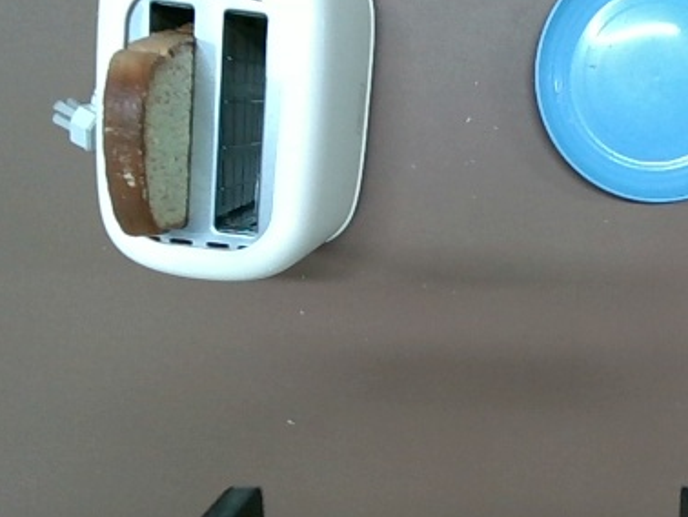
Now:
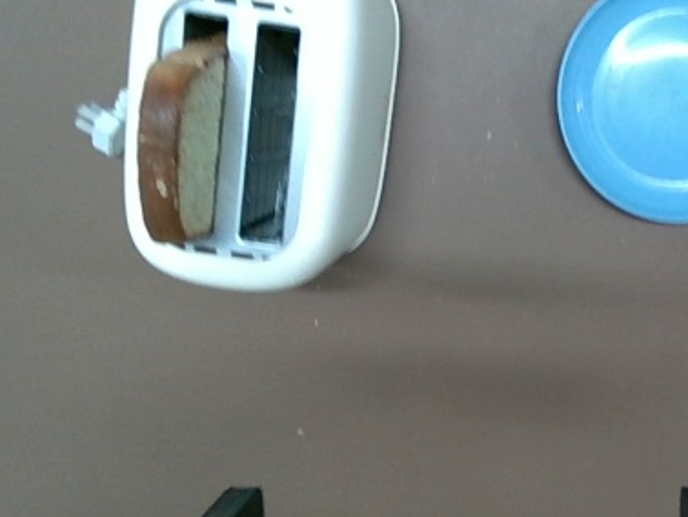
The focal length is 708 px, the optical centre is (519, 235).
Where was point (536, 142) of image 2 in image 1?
[516, 126]
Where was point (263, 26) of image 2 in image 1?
[229, 14]
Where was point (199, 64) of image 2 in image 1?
[164, 53]
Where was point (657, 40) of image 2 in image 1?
[635, 19]
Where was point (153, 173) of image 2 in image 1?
[120, 164]
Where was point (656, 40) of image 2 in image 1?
[633, 20]
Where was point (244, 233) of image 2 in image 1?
[220, 224]
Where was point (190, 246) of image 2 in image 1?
[164, 238]
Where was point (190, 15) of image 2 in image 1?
[155, 5]
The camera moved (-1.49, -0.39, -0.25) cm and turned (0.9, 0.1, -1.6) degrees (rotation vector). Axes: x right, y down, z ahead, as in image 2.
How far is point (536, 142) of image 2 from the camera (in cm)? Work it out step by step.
In image 1: (516, 126)
Lens distortion: small
With the camera's turn undone = (516, 126) rotated by (-0.9, -0.1, 1.6) degrees = (518, 137)
Disparity in x = 518 - 536 = -18 px
Pixels from centre = 518 - 519 = -1 px
Depth = (focal length * move right - pixels from centre * move ahead) / disparity = (708 * (-1.49) - (-1) * (-0.25)) / (-18) = (-1054.92 - 0.25) / (-18) = -1055.17 / (-18) = 58.6 cm
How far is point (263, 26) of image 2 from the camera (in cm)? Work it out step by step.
In image 1: (229, 14)
Lens distortion: small
With the camera's turn undone = (229, 14) rotated by (-0.9, -0.1, 1.6) degrees = (235, 18)
Disparity in x = 235 - 263 = -28 px
Pixels from centre = 235 - 519 = -284 px
Depth = (focal length * move right - pixels from centre * move ahead) / disparity = (708 * (-1.49) - (-284) * (-0.25)) / (-28) = (-1054.92 - 71) / (-28) = -1125.92 / (-28) = 40.2 cm
